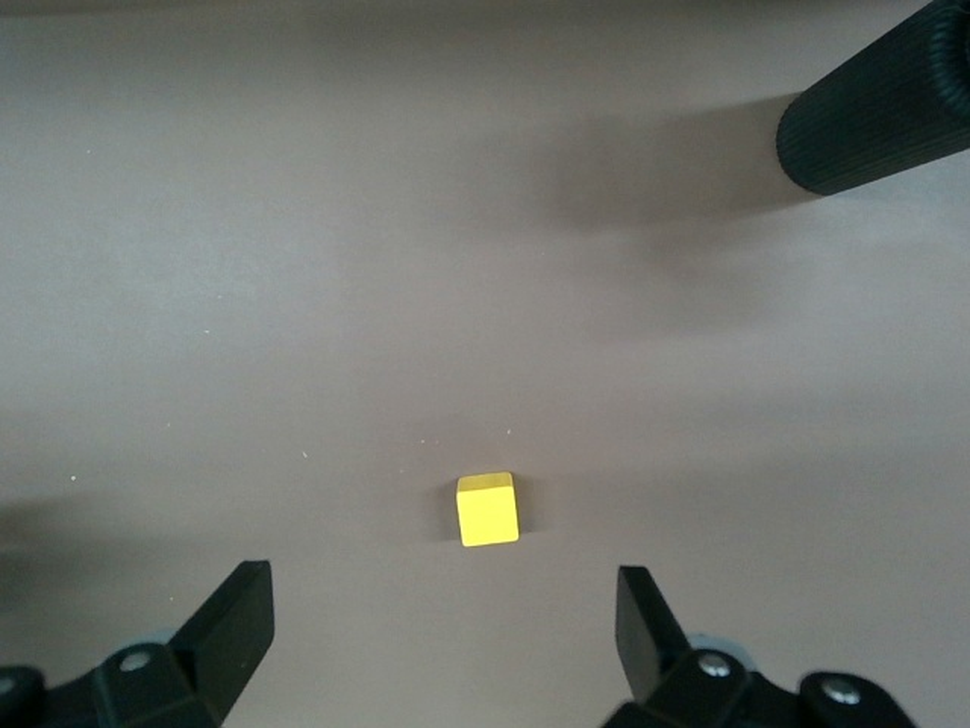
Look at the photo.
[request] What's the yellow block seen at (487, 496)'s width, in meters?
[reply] 0.048 m
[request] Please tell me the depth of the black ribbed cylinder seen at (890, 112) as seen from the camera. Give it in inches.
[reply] 14.8 in
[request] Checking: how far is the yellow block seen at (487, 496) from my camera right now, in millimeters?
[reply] 502 mm
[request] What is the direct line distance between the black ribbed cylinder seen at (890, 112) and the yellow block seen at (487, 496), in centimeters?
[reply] 40.1 cm
